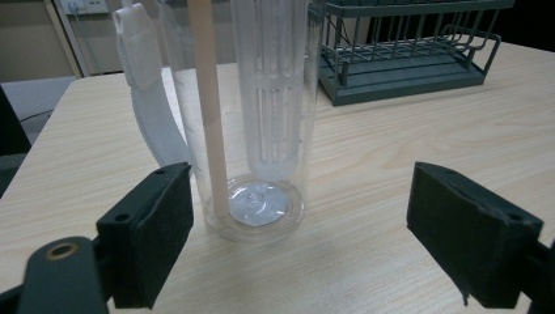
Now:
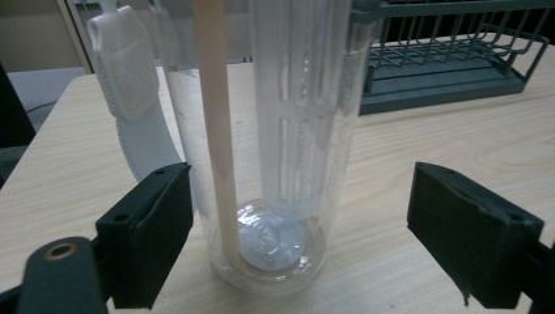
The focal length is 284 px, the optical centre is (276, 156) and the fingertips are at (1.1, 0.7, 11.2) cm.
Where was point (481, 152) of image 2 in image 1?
[441, 133]
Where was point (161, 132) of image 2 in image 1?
[165, 108]
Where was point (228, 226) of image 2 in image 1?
[220, 193]
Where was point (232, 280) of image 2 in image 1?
[223, 234]
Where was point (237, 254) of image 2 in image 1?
[228, 215]
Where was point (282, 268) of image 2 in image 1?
[266, 224]
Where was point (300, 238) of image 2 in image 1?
[281, 201]
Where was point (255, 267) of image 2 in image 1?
[243, 224]
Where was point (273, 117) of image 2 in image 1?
[251, 88]
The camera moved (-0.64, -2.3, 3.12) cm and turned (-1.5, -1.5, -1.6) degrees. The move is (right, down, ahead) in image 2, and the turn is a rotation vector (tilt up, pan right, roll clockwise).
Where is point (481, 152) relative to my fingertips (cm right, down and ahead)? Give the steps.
Same point in image 1: (441, 133)
Lens distortion: small
With the camera's turn undone = (441, 133) rotated by (1.5, 1.5, 1.6) degrees = (452, 130)
Disparity in x = 452 - 481 = -29 px
Pixels from centre = 452 - 276 = 176 px
Depth = (focal length × move right - pixels from centre × move ahead) / disparity = (284 × (-0.64) - 176 × 3.12) / (-29) = (-181.76 - 549.12) / (-29) = -730.88 / (-29) = 25.2 cm
Right of the camera ≈ 18.4 cm
Down from the camera ≈ -0.4 cm
Offset = (right, down, depth) - fingertips = (18.4, -0.4, 25.2) - (1.1, 0.7, 11.2) = (17.3, -1.1, 14.0) cm
Is that point where the fingertips would close? no
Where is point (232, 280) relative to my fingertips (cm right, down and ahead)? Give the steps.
Same point in image 1: (223, 234)
Lens distortion: small
With the camera's turn undone = (223, 234) rotated by (1.5, 1.5, 1.6) degrees = (229, 224)
Disparity in y = 224 - 280 = -56 px
Pixels from centre = 224 - 156 = 68 px
Depth = (focal length × move down - pixels from centre × move ahead) / disparity = (284 × (-2.3) - 68 × 3.12) / (-56) = (-653.2 - 212.16) / (-56) = -865.36 / (-56) = 15.5 cm
Right of the camera = (x - centre x) × depth / focal length = (232 - 276) × 15.5 / 284 = -2.4 cm
Down from the camera = (y - centre y) × depth / focal length = (280 - 156) × 15.5 / 284 = 6.8 cm
Offset = (right, down, depth) - fingertips = (-2.4, 6.8, 15.5) - (1.1, 0.7, 11.2) = (-3.5, 6.1, 4.3) cm
Is that point where the fingertips would close? no
